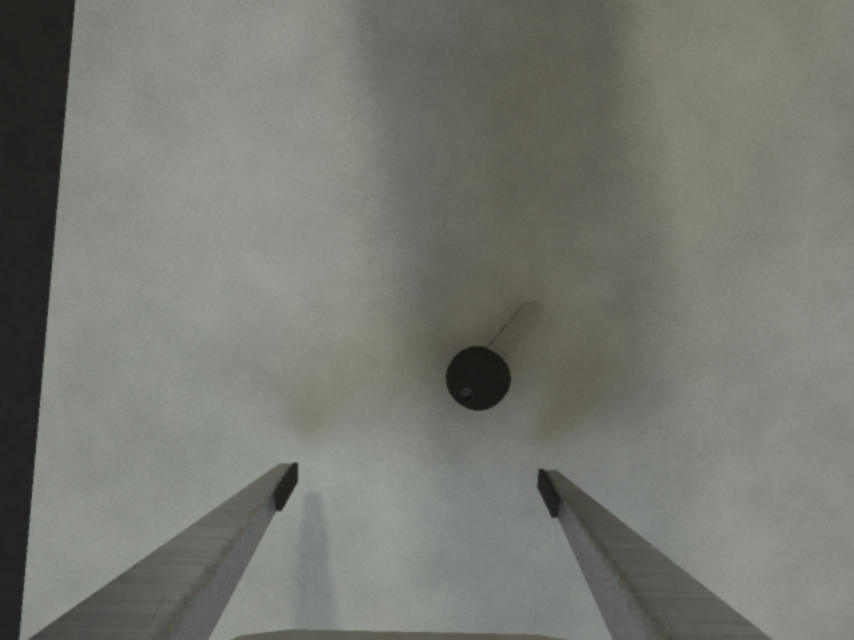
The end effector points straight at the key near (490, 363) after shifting 2.3 centimetres to the right and 3.1 centimetres up.
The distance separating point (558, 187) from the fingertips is 9.8 centimetres.
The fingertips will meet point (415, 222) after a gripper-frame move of 0.1 centimetres to the left, 7.5 centimetres up and 1.8 centimetres forward.
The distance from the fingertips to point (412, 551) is 4.0 centimetres.
